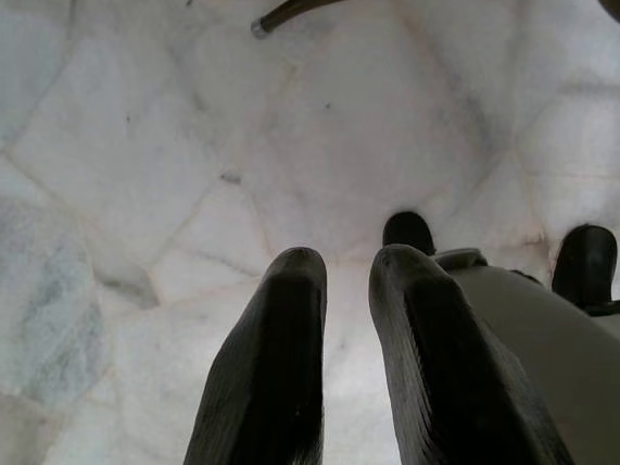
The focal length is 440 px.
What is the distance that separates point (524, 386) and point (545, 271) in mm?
651

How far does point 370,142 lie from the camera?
659 mm

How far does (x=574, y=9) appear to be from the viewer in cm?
61.6

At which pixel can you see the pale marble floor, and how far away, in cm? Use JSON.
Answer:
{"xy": [128, 135], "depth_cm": 71.8}

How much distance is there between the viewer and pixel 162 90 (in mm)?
706

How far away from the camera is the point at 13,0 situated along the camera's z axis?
767 mm

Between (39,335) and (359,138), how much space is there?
634 mm

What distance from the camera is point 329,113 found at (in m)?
0.666

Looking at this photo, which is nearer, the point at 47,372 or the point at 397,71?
the point at 397,71

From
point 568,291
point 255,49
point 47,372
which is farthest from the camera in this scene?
point 47,372

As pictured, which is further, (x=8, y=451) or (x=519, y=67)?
(x=8, y=451)

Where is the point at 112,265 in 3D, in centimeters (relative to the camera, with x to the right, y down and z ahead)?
(-32.7, 5.5, 73.3)

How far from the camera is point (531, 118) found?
62.8 centimetres

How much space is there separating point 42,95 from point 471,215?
2.391 ft

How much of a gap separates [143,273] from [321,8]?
0.501 meters

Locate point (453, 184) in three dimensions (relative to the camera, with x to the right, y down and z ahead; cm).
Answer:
(21.0, -7.1, 64.4)

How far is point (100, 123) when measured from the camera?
72.7 cm

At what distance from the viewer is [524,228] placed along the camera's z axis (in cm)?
63.3
